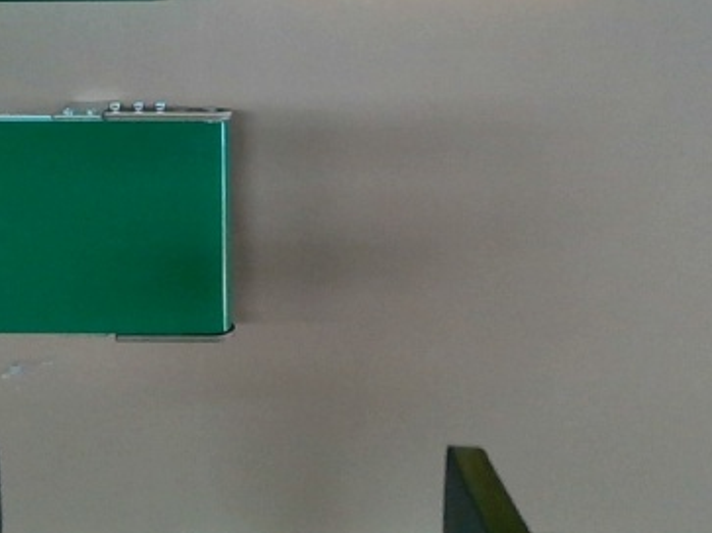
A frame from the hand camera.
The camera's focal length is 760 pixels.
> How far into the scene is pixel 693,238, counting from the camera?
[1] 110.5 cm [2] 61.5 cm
2
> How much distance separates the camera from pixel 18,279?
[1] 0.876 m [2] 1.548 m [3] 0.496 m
3
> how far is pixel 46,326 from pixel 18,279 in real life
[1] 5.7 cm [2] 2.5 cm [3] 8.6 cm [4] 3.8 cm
4
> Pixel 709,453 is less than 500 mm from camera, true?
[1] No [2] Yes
1
